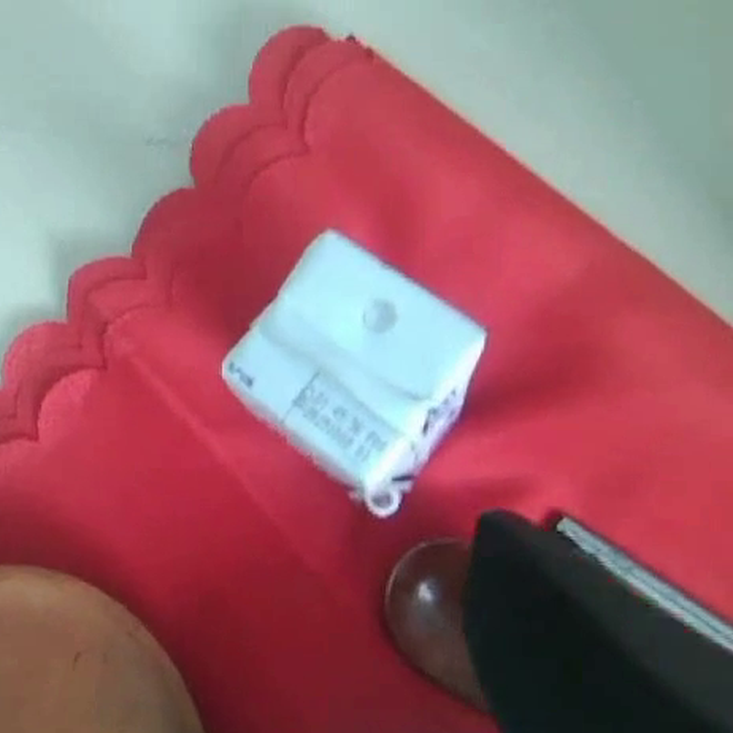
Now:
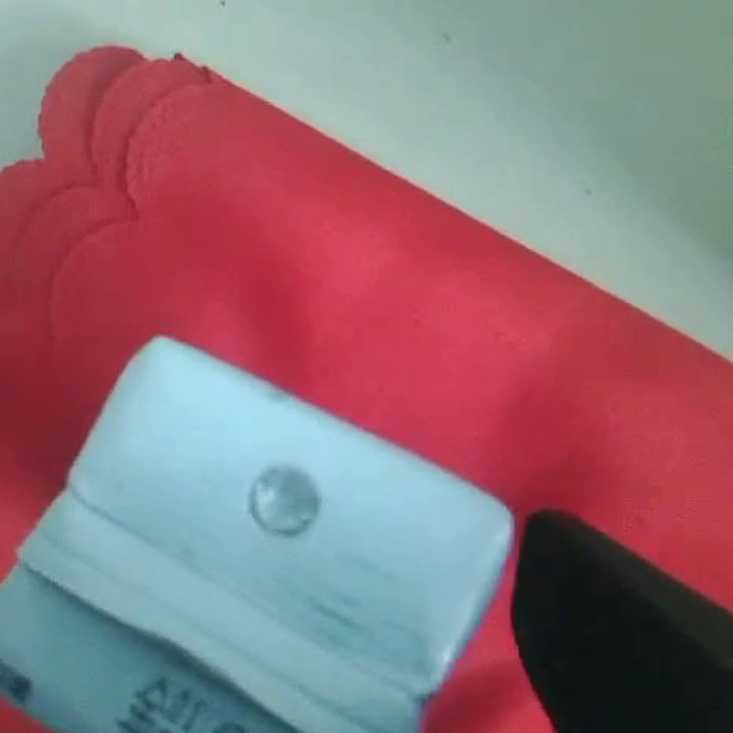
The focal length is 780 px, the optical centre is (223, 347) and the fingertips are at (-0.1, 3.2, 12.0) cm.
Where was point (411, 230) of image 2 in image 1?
[495, 181]
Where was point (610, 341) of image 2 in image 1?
[620, 275]
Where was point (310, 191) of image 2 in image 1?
[431, 147]
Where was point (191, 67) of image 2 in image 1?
[359, 48]
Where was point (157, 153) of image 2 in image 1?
[329, 109]
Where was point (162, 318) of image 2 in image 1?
[319, 225]
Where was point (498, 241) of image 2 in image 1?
[555, 195]
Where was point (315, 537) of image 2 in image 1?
[391, 334]
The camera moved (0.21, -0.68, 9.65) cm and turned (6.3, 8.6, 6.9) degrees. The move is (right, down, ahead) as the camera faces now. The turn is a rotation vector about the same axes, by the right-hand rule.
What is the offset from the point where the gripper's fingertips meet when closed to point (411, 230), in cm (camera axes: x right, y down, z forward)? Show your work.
Same point in image 1: (495, 181)
Lens distortion: small
Without the rotation = (495, 181) rotated by (-6.3, -8.6, -6.9) degrees = (350, 251)
Parallax in x = 350 − 411 = -61 px
Pixels from centre = 350 − 223 = 127 px
Depth = (focal length × move right − pixels from centre × move ahead) ÷ parallax = (780 × 0.21 − 127 × 9.65) ÷ (-61) = (163.8 − 1225.55) ÷ (-61) = -1061.75 ÷ (-61) = 17.4 cm
Right of the camera = (x − centre x) × depth ÷ focal length = (411 − 223) × 17.4 ÷ 780 = 4.2 cm
Down from the camera = (y − centre y) × depth ÷ focal length = (230 − 347) × 17.4 ÷ 780 = -2.6 cm
From the fingertips = (right, down, depth) − fingertips = (4.2, -2.6, 17.4) − (-0.1, 3.2, 12.0) = (4.3, -5.8, 5.4) cm
Would closing now pinch that exact spot? no
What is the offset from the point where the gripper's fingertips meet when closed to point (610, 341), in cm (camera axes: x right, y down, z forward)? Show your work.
Same point in image 1: (620, 275)
Lens distortion: small
Without the rotation = (620, 275) rotated by (-6.3, -8.6, -6.9) degrees = (475, 325)
Parallax in x = 475 − 610 = -135 px
Pixels from centre = 475 − 223 = 252 px
Depth = (focal length × move right − pixels from centre × move ahead) ÷ parallax = (780 × 0.21 − 252 × 9.65) ÷ (-135) = (163.8 − 2431.8) ÷ (-135) = -2268 ÷ (-135) = 16.8 cm
Right of the camera = (x − centre x) × depth ÷ focal length = (610 − 223) × 16.8 ÷ 780 = 8.3 cm
Down from the camera = (y − centre y) × depth ÷ focal length = (341 − 347) × 16.8 ÷ 780 = -0.1 cm
From the fingertips = (right, down, depth) − fingertips = (8.3, -0.1, 16.8) − (-0.1, 3.2, 12.0) = (8.4, -3.3, 4.8) cm
Would closing now pinch that exact spot? no
